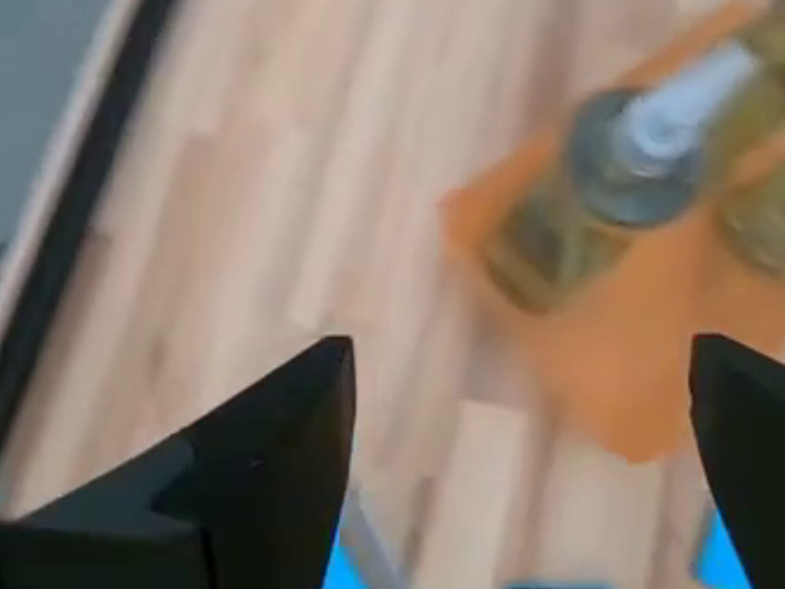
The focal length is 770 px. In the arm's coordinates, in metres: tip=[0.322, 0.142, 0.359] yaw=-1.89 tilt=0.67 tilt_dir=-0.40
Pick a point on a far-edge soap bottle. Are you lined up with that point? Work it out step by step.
Far-edge soap bottle: pixel (628, 177)
Going straight down, the gripper lands at: (440, 465)
Error right in the image ~ 0.065 m
Error up in the image ~ 0.099 m
Image right, in the arm's axes = (cos(yaw), sin(yaw)) = (cos(-1.89), sin(-1.89)) = (-0.314, -0.949)
Image up, in the arm's axes = (-sin(yaw), cos(yaw)) = (0.949, -0.314)
Move = error right * image right + error up * image up = 0.065 * (-0.314, -0.949) + 0.099 * (0.949, -0.314) = (0.074, -0.093) m
Goal = tip + move = (0.322, 0.142) + (0.074, -0.093) = (0.396, 0.049) m
Distance to move = sqrt(0.074**2 + (-0.093)**2) = 0.119 m
Lined up (within 0.02 m)? 0.119 >= 0.02, so no
